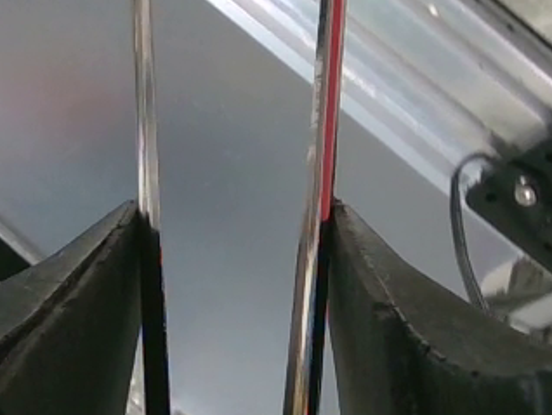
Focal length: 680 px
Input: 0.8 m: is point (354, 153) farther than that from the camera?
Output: No.
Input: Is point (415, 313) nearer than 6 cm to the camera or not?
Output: No.
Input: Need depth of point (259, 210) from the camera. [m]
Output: Depth: 0.440 m.
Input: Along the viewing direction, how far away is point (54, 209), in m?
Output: Approximately 0.539 m.
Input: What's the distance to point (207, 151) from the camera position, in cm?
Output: The camera is 42.3 cm from point (207, 151).
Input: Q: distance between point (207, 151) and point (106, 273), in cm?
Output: 31.8 cm or so.
